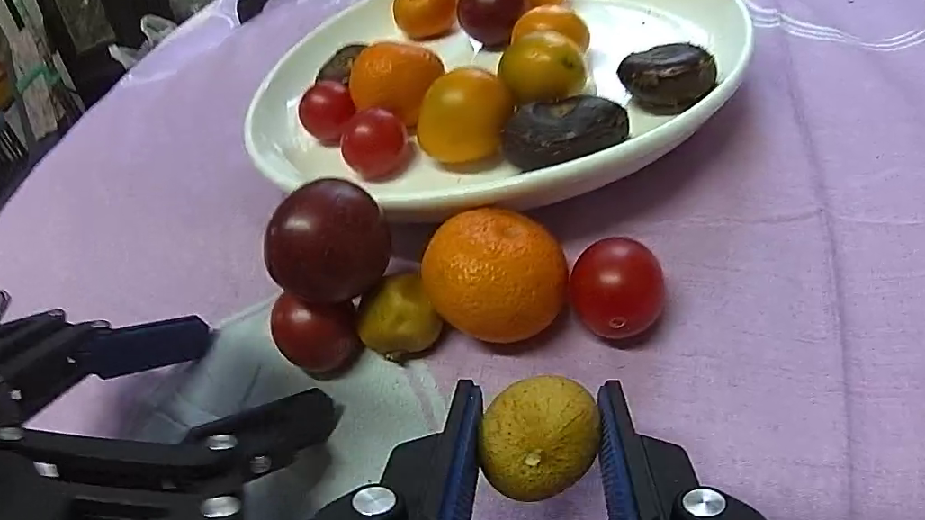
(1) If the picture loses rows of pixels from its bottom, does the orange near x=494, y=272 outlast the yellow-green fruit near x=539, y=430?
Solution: yes
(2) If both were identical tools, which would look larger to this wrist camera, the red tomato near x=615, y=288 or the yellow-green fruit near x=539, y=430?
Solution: the yellow-green fruit
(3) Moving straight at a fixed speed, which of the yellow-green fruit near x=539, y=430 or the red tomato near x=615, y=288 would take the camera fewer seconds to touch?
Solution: the yellow-green fruit
